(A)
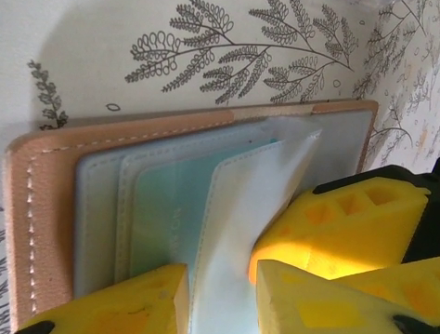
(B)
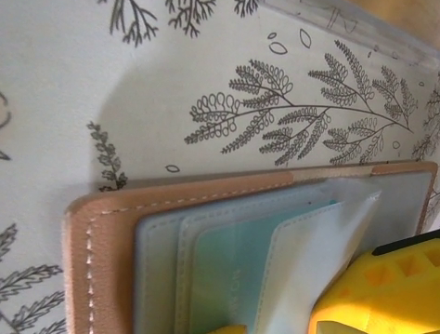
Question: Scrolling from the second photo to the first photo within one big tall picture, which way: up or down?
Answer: down

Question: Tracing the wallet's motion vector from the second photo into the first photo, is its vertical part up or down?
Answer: up

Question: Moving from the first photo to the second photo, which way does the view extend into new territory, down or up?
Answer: up

